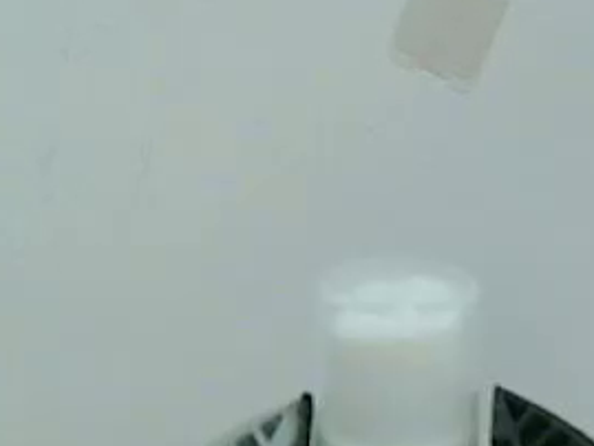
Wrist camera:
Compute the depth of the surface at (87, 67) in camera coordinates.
Close to 52.6 cm.
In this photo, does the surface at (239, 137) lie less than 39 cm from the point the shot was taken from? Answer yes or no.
No
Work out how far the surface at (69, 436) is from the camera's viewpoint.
I'd estimate 56.6 cm.
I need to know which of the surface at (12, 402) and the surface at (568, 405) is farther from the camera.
I think the surface at (568, 405).
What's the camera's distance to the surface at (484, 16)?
58.0 cm, roughly.
